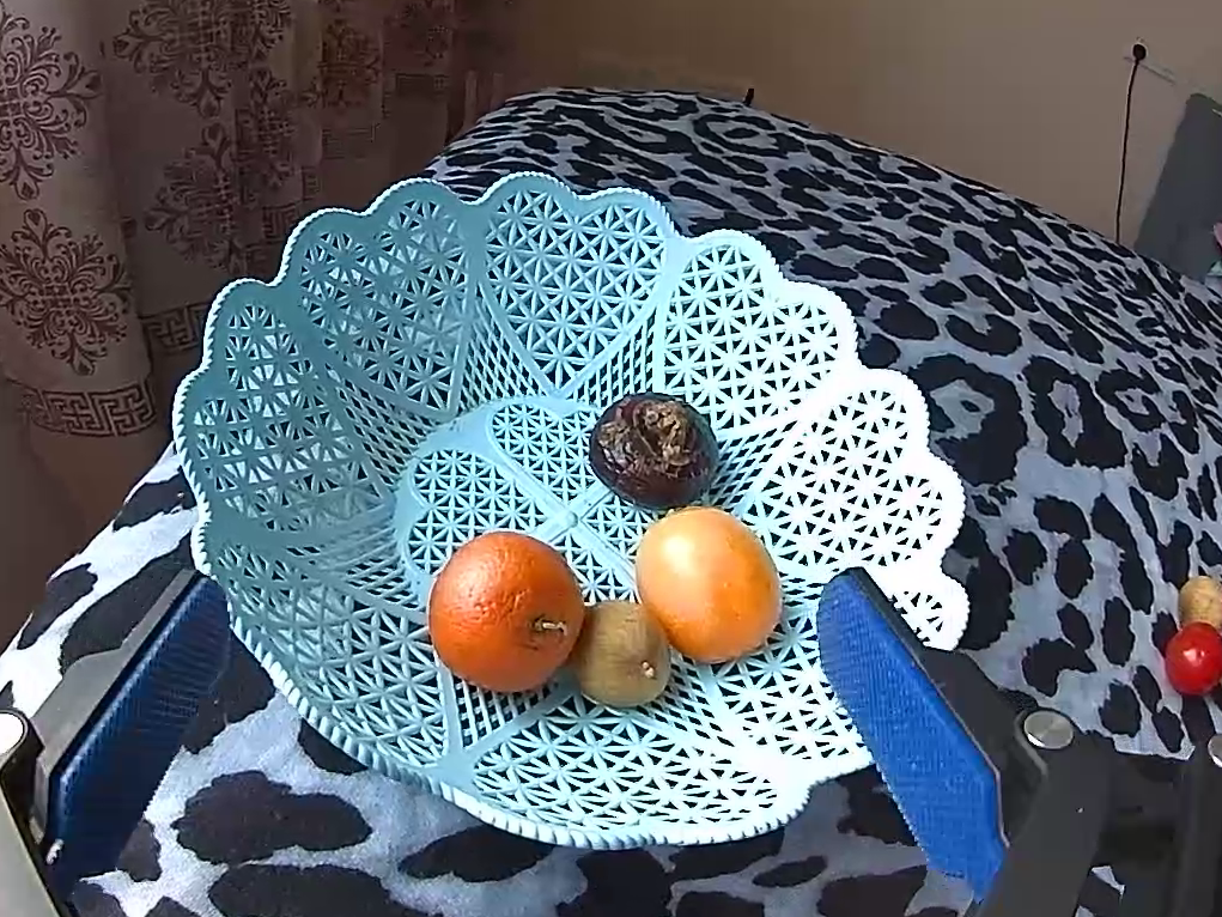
Pick the light blue lattice basket at pixel (381, 405) as your reference: is the dark brown fruit at pixel (654, 448) to the left or to the right in the frame? Answer: right
To place the orange-coloured fruit at pixel (508, 605) at the light blue lattice basket at pixel (381, 405), would a person move it down or up in the picture? Answer: up
Is the dark brown fruit at pixel (654, 448) too big across to fit between gripper fingers set to 2 centimeters? Write 1 for yes and 0 for no. Answer: 1
How must the orange-coloured fruit at pixel (508, 605) translate in the camera frame (left/right, up/down, forward/back) to arrive where the dark brown fruit at pixel (654, 448) is? (Unit: centimetres) Answer: right 4.4, up 3.0, forward 5.9
With an aperture of 5 centimeters, is the gripper too narrow for the orange-coloured fruit at pixel (508, 605)? Write 1 for yes and 0 for no. Answer: 0
